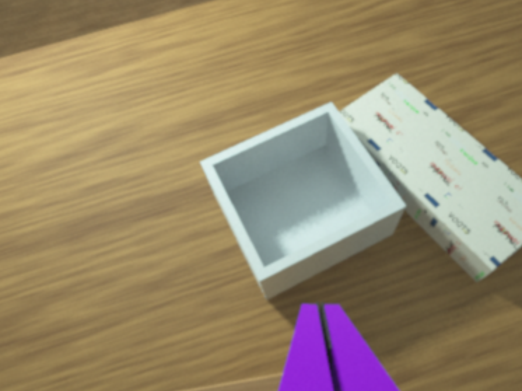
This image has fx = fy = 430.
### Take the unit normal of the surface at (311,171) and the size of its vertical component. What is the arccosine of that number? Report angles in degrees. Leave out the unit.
0

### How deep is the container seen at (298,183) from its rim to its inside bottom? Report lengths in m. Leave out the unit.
0.050

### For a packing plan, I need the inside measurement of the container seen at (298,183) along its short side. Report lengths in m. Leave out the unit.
0.094

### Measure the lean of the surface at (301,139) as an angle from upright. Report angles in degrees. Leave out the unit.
0

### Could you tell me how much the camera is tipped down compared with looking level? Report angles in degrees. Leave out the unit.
63

